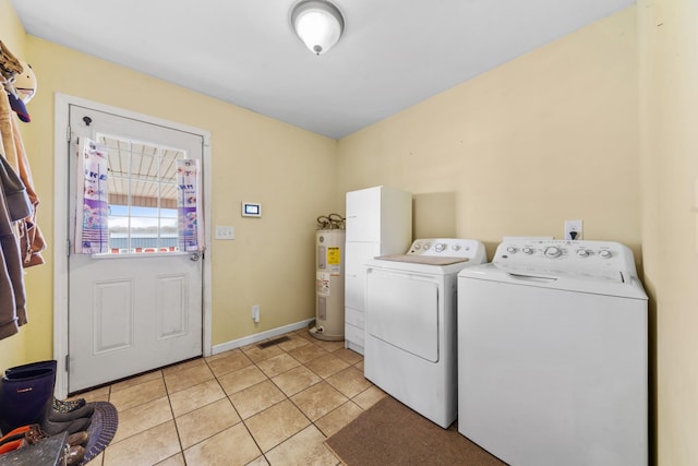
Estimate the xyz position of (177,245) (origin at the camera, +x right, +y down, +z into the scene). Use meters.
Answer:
(-1.48, 0.10, 2.16)

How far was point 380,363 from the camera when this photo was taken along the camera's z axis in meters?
1.82

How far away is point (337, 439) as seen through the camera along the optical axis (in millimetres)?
1388

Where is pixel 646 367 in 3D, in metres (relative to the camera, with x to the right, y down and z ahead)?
(1.10, 0.50, 0.93)

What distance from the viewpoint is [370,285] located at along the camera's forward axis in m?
1.89

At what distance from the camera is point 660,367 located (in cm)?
90

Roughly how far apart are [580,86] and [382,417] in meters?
2.41

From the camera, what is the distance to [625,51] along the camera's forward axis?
1.44 metres

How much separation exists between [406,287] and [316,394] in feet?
3.27

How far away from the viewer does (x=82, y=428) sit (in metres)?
1.43

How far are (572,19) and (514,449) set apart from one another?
241 centimetres

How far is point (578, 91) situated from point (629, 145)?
45 cm

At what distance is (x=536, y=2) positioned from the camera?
4.58ft

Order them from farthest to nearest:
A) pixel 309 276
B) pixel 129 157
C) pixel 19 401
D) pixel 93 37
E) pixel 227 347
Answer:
pixel 309 276
pixel 227 347
pixel 129 157
pixel 93 37
pixel 19 401

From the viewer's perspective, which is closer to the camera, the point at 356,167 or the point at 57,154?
the point at 57,154

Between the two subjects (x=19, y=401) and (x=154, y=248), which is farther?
(x=154, y=248)

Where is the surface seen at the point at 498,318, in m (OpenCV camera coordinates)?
(0.75, 0.43, 1.26)

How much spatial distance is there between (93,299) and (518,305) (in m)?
2.73

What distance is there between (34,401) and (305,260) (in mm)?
2148

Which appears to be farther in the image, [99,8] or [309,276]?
[309,276]

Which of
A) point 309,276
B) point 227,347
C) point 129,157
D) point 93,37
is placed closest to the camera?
point 93,37

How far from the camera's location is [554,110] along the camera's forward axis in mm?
1673

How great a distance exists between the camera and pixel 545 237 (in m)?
1.67
